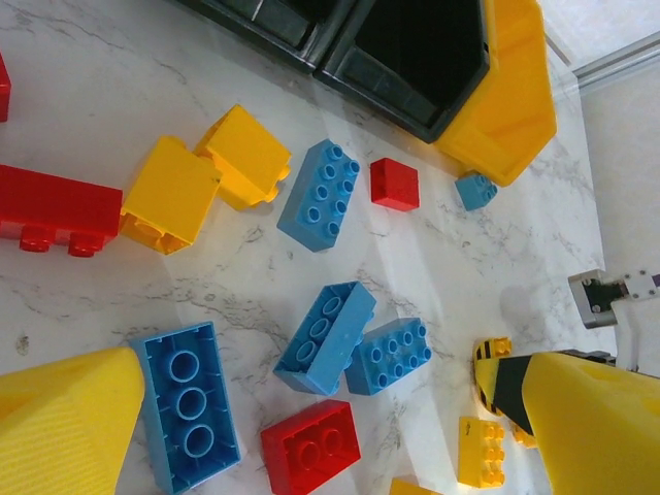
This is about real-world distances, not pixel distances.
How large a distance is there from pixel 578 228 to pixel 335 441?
0.54 m

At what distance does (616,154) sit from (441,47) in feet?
1.87

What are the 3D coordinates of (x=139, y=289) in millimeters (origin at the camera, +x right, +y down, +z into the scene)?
(-87, 20, 185)

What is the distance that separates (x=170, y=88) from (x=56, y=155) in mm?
69

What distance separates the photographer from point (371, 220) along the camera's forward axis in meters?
0.30

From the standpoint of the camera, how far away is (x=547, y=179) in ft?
1.79

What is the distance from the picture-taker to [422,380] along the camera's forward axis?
0.996 ft

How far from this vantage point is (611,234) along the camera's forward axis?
0.69m

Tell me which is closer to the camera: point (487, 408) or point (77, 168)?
point (77, 168)

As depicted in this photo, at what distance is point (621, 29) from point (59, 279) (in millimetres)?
859

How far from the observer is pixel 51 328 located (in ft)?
0.53

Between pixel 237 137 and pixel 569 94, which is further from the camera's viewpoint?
pixel 569 94

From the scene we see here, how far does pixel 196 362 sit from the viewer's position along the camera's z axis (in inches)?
6.84

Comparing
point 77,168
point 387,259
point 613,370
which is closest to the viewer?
point 613,370

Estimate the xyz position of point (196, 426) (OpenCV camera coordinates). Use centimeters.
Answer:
(-5.5, 7.6, 16.8)

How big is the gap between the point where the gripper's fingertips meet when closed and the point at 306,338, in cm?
14.0

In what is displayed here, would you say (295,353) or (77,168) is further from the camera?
(295,353)

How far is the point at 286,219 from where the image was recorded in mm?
237

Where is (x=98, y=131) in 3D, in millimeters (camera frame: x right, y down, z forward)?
(-107, -53, 185)

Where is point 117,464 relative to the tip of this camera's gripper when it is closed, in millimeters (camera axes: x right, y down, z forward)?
(-47, 18, -9)

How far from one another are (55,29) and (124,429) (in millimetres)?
184

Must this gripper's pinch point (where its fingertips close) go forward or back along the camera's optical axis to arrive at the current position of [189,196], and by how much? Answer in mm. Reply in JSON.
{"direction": "forward", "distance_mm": 80}

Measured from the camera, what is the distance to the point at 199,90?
0.22 meters

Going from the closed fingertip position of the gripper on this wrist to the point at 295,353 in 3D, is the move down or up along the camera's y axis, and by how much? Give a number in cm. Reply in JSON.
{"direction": "down", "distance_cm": 3.1}

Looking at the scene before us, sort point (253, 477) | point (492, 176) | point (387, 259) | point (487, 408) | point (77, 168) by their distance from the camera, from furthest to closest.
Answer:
point (492, 176), point (487, 408), point (387, 259), point (253, 477), point (77, 168)

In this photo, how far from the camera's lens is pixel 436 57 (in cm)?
32.6

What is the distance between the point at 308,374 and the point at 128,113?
156mm
